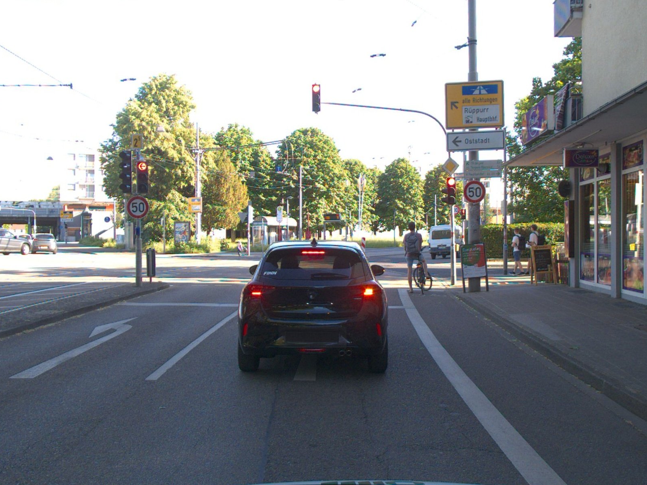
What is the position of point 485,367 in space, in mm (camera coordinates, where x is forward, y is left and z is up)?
(7637, -1905, -1401)

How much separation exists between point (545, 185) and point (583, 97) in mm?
25589

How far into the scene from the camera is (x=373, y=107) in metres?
20.7

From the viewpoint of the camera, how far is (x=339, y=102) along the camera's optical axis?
20810 mm

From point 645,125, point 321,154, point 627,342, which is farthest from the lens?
point 321,154

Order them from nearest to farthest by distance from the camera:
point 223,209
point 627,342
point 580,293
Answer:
point 627,342 < point 580,293 < point 223,209

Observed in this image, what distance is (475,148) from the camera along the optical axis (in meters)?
17.4

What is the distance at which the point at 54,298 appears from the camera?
15.7m

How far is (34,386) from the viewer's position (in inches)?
260

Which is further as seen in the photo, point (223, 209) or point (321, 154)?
point (321, 154)

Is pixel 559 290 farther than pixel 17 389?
Yes

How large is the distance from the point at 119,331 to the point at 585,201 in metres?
12.0

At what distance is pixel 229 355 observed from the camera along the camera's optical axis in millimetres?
8352

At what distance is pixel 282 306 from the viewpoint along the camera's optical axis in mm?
7027

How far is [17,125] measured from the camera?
122 feet

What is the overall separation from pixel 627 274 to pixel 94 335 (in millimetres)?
10402

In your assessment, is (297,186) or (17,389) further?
(297,186)

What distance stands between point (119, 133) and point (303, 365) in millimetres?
54413

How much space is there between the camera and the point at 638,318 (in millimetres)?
10220

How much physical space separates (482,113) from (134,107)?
45859mm

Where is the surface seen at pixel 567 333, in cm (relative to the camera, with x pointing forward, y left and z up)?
(922, -347, -124)

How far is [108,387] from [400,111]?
15.8 m

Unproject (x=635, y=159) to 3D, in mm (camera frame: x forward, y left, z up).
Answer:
(12915, -6231, 1594)
